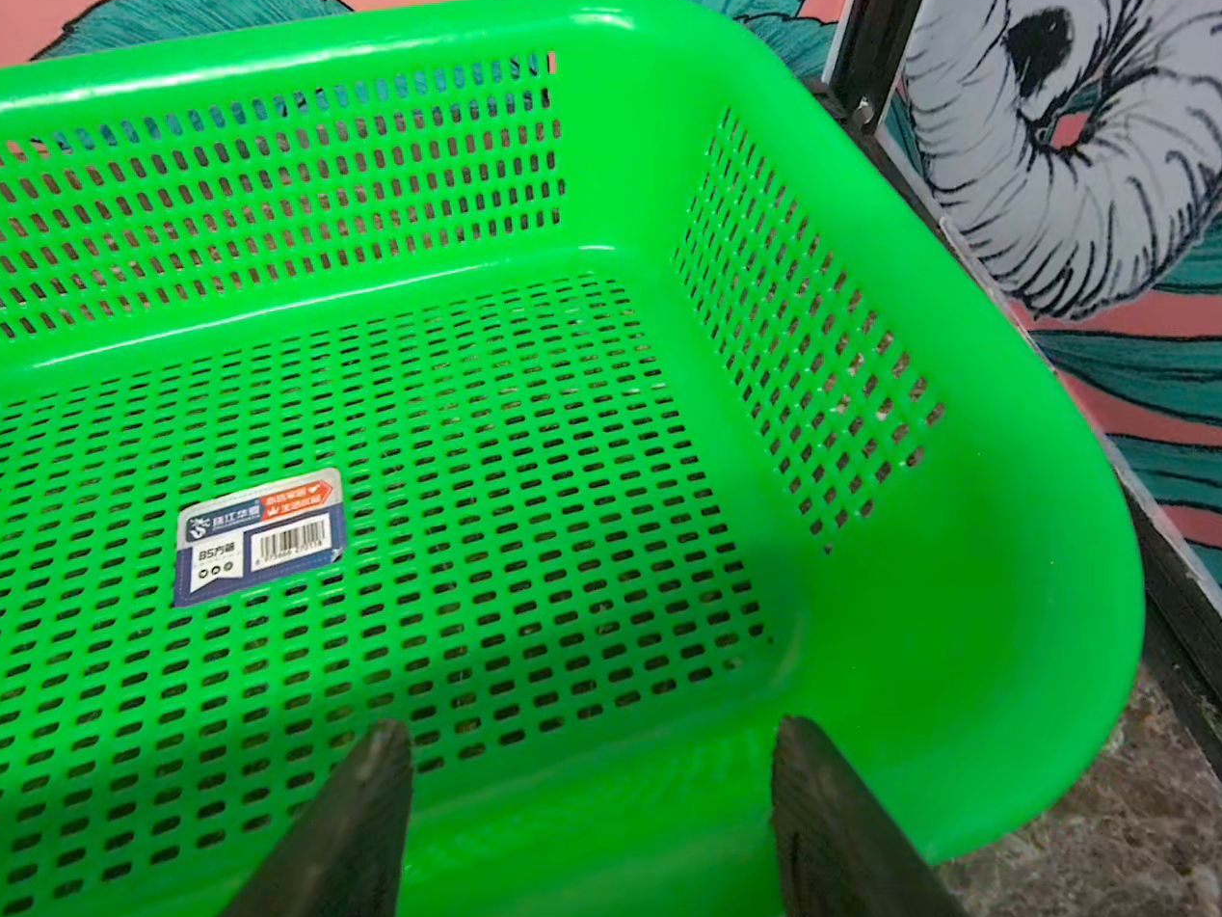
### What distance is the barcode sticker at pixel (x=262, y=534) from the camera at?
Around 21.5 cm

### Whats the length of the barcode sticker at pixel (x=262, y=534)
Around 5.4 cm

